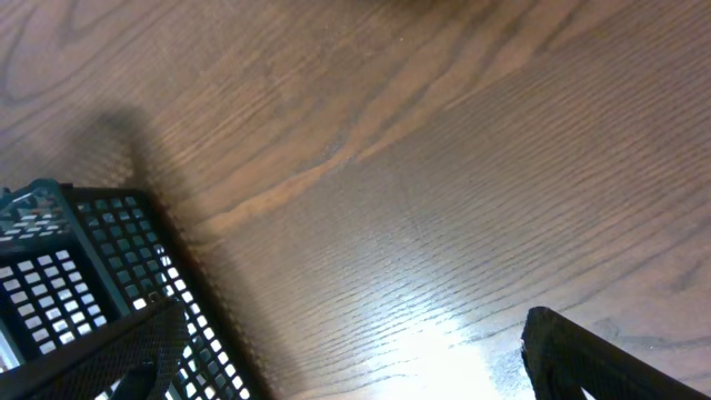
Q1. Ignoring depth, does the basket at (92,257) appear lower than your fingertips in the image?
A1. No.

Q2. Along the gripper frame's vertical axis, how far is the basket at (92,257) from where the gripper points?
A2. Down 0.071 meters.

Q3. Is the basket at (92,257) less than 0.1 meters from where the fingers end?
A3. No.

